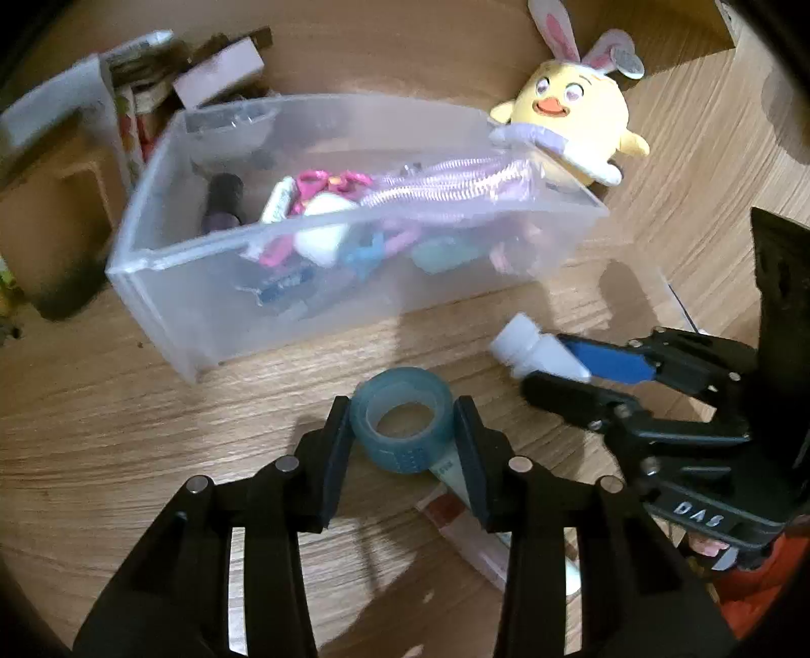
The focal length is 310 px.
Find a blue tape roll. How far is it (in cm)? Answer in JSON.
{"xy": [398, 387], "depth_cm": 12.4}
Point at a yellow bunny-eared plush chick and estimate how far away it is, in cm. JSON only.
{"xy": [575, 101], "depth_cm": 23.7}
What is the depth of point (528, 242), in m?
0.161
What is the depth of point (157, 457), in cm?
9.7
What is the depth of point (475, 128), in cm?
24.5
